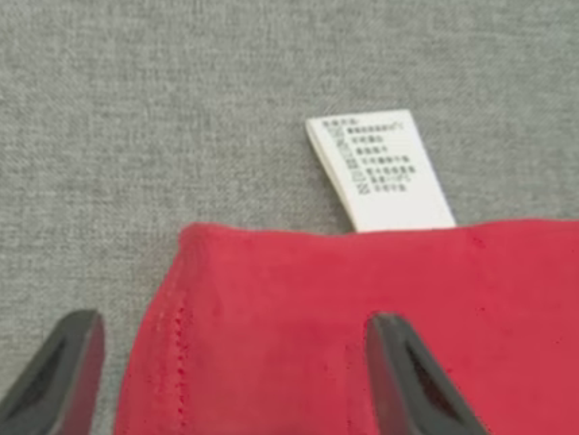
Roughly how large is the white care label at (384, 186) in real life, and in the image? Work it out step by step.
Actual size ≈ 2.8 cm
Opposite edges: (354, 113), (403, 229)
Apparent size = √((403 − 354)² + (229 − 113)²) = 126 px
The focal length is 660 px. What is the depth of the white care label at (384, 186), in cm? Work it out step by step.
Distance = focal length × actual size / apparent size = 660 × 2.8 / 126 = 14.7 cm
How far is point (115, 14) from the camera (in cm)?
15.1
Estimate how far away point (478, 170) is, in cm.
14.8
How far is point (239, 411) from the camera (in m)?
0.134
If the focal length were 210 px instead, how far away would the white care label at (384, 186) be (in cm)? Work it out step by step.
Distance = focal length × actual size / apparent size = 210 × 2.8 / 126 = 4.7 cm
